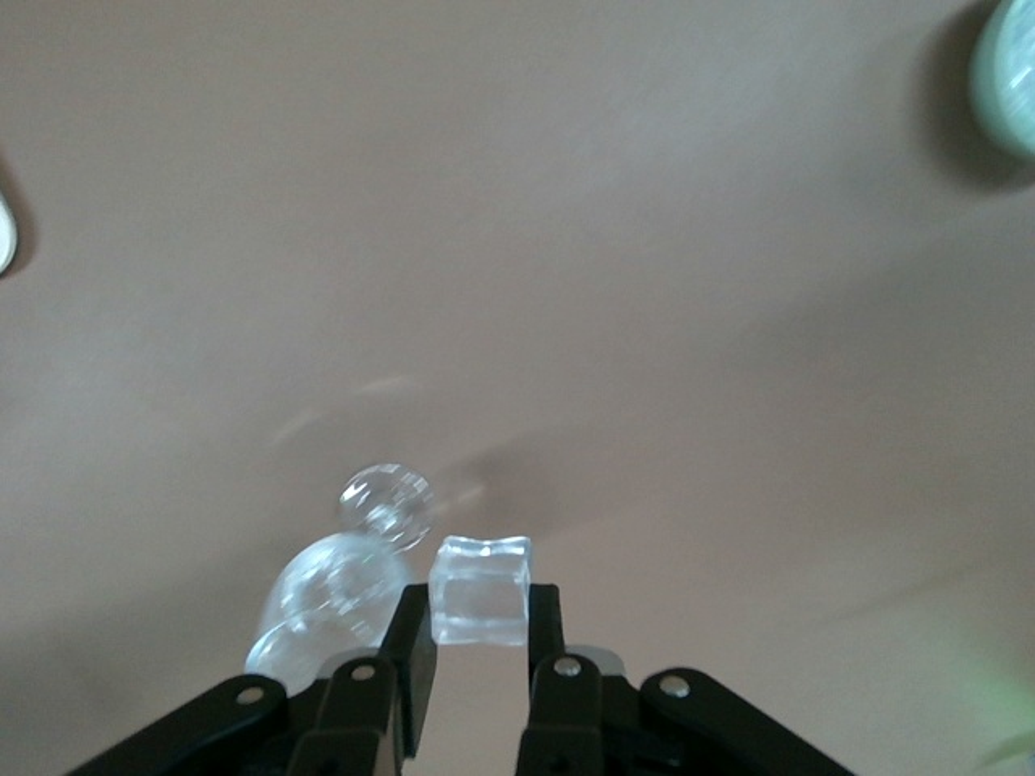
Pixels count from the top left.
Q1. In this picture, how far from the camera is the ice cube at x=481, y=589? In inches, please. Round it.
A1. 6 in

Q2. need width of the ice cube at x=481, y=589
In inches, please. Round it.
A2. 1 in

